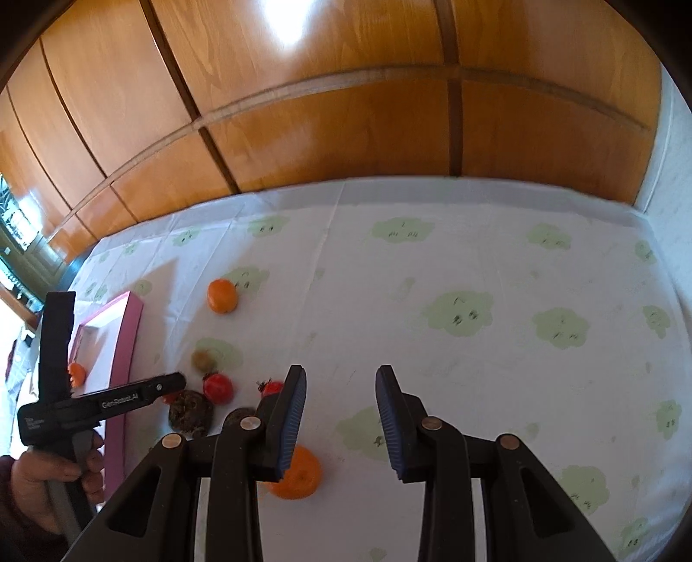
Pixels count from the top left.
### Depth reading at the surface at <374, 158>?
13.7 inches.

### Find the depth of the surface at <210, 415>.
7.9 inches.

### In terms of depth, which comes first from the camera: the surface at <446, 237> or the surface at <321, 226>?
The surface at <446, 237>.

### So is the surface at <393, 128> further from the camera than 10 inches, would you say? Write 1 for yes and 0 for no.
1

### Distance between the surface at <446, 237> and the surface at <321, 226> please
6.0 inches.

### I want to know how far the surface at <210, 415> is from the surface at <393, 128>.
15.8 inches.

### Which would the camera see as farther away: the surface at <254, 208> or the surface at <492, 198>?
The surface at <254, 208>.

